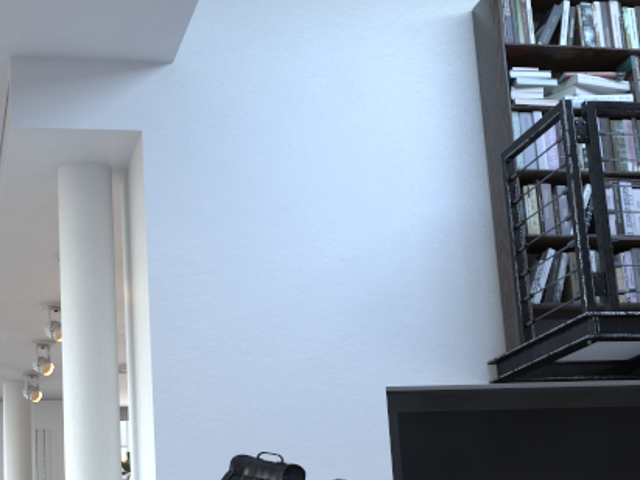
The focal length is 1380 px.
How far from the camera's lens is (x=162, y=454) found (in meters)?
5.40

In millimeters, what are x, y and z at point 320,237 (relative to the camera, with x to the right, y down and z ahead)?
(0, -9, 5828)

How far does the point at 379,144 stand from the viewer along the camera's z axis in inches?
237

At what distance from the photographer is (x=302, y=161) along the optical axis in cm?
590

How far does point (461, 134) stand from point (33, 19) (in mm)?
1938

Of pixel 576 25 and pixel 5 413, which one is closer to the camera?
pixel 576 25

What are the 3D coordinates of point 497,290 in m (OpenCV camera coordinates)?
(0.77, 0.22, 5.98)

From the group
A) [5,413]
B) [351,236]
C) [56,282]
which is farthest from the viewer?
[5,413]

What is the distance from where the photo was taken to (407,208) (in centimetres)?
597

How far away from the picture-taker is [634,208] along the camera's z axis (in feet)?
19.6

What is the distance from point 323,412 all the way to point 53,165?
5.40 feet

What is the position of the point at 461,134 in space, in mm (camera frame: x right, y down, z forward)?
(628, -464, 6139)

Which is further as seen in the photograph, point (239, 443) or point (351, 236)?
point (351, 236)

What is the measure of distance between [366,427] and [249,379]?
525mm

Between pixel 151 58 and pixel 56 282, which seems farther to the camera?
pixel 56 282

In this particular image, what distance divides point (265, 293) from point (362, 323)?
427mm

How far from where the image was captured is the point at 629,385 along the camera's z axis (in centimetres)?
614

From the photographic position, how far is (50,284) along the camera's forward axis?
815 cm

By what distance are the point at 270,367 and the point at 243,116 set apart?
1.09 m

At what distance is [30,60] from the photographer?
5709 millimetres

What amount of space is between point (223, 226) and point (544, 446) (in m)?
1.69

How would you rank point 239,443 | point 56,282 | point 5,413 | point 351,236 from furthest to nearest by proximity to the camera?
1. point 5,413
2. point 56,282
3. point 351,236
4. point 239,443

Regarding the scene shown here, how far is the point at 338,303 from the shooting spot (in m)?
5.77
